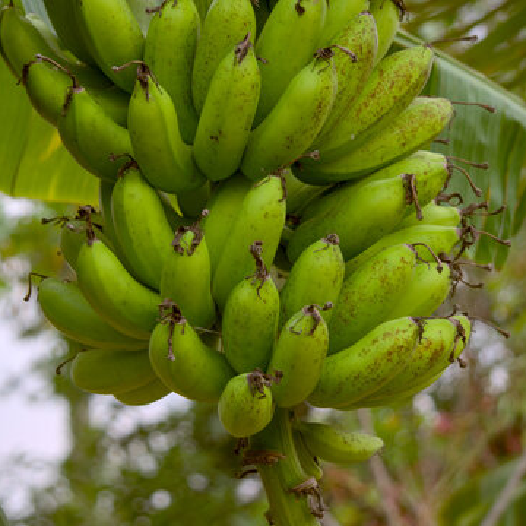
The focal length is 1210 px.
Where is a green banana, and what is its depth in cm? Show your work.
Location: (371, 205)
Endpoints: (287, 250), (446, 165)
Apparent size = sqrt((446 - 287)**2 + (250 - 165)**2) = 180 px
Actual size ~ 12.5 cm
Depth = focal length * actual size / apparent size = 1210 * 12.5 / 180 = 84.0 cm
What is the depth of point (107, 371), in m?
0.861
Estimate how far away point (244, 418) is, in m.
0.743
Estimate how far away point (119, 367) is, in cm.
86.2
